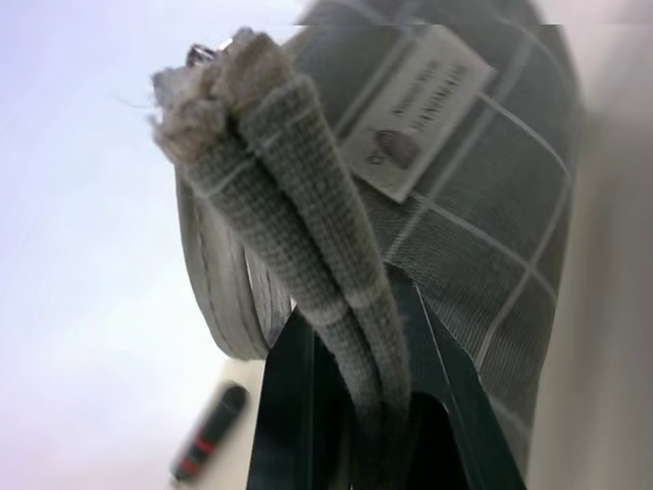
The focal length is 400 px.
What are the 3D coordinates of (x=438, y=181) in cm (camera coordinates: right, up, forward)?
(3.0, 1.8, 11.0)

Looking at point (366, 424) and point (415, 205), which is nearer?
point (366, 424)

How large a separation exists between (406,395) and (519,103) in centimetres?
11.3

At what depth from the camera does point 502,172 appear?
12.1cm

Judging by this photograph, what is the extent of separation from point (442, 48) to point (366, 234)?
9.2cm

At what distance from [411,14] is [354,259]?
0.332ft

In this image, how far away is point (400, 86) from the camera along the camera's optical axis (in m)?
0.112

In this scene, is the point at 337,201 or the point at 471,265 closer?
the point at 337,201

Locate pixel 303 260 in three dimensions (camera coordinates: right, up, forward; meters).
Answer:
(-0.003, -0.002, 0.055)

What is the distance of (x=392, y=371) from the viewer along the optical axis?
0.057 meters

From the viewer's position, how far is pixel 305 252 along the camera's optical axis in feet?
0.182

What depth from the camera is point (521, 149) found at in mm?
128

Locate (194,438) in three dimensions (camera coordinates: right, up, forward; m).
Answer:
(-0.157, -0.228, 0.473)

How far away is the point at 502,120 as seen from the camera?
4.90 inches

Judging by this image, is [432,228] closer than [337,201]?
No

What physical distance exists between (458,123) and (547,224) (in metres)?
0.048

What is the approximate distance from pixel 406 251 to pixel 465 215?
23 millimetres

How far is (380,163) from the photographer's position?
0.106m

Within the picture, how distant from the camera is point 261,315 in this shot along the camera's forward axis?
0.379 feet

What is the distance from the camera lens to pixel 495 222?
0.115 meters

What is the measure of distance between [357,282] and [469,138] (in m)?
0.081
